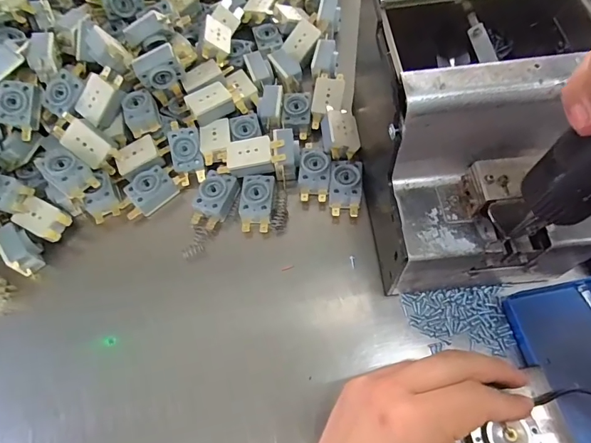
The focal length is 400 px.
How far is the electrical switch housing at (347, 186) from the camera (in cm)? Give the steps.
Edge pixels: (339, 161), (338, 217)
True span ≈ 4.7 cm
Span in pixels = sqrt((339 - 338)^2 + (217 - 161)^2) = 56 px
Depth = focal length * true span / span in pixels = 400 * 4.7 / 56 = 33.6 cm
